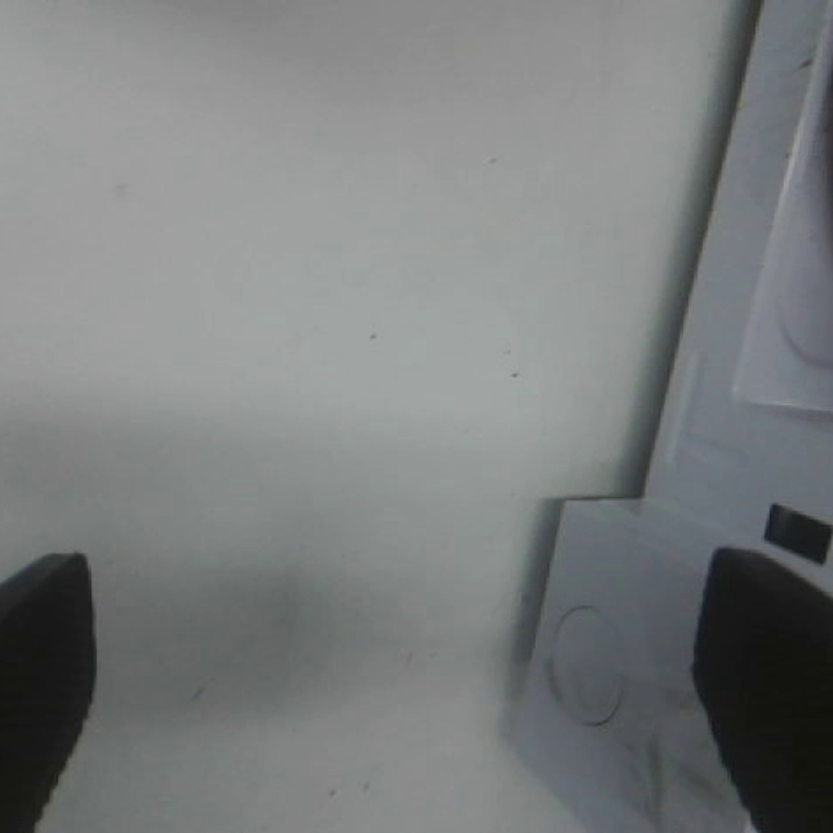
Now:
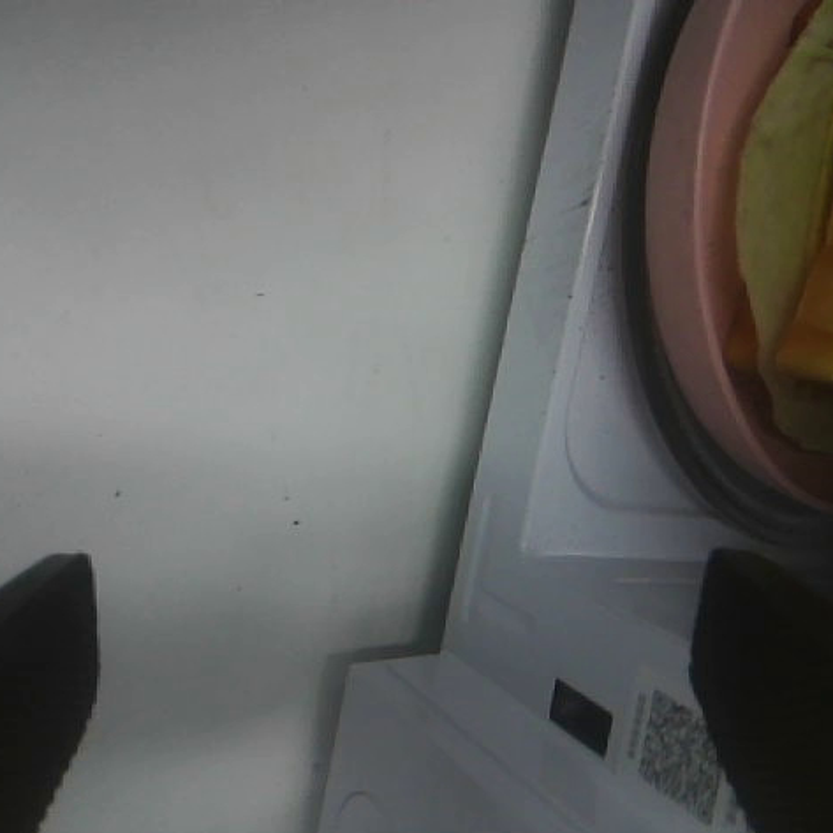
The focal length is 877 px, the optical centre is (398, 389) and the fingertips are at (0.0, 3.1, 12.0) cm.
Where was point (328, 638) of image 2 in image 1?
[539, 484]
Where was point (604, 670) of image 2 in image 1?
[825, 489]
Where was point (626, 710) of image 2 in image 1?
out of view
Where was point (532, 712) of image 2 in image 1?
[746, 536]
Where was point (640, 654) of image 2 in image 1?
out of view
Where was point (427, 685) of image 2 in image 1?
[638, 520]
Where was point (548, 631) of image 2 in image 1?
[763, 463]
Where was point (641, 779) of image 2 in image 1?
out of view
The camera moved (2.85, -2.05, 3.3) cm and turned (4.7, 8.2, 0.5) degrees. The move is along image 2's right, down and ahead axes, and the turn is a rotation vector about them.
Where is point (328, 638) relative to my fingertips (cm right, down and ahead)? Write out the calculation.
Same point in image 1: (539, 484)
Lens distortion: small
With the camera's turn undone = (539, 484) rotated by (-4.7, -8.2, -0.5) degrees = (414, 555)
Disparity in x = 414 - 328 = 86 px
Pixels from centre = 414 - 398 = 16 px
Depth = (focal length * move right - pixels from centre * move ahead) / disparity = (877 * 2.85 - 16 * 3.3) / 86 = (2499.45 - 52.8) / 86 = 2446.65 / 86 = 28.4 cm
Right of the camera = (x - centre x) * depth / focal length = (328 - 398) * 28.4 / 877 = -2.3 cm
Down from the camera = (y - centre y) * depth / focal length = (638 - 389) * 28.4 / 877 = 8.1 cm
Offset = (right, down, depth) - fingertips = (-2.3, 8.1, 28.4) - (0.0, 3.1, 12.0) = (-2.3, 5.0, 16.4) cm
Is that point where the fingertips would close? no
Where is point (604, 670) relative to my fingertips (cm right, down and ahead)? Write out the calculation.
Same point in image 1: (825, 489)
Lens distortion: small
With the camera's turn undone = (825, 489) rotated by (-4.7, -8.2, -0.5) degrees = (684, 552)
Disparity in y = 552 - 670 = -118 px
Pixels from centre = 552 - 389 = 163 px
Depth = (focal length * move down - pixels from centre * move ahead) / disparity = (877 * (-2.05) - 163 * 3.3) / (-118) = (-1797.85 - 537.9) / (-118) = -2335.75 / (-118) = 19.8 cm
Right of the camera = (x - centre x) * depth / focal length = (604 - 398) * 19.8 / 877 = 4.7 cm
Down from the camera = (y - centre y) * depth / focal length = (670 - 389) * 19.8 / 877 = 6.3 cm
Offset = (right, down, depth) - fingertips = (4.7, 6.3, 19.8) - (0.0, 3.1, 12.0) = (4.7, 3.2, 7.8) cm
Is that point where the fingertips would close? no
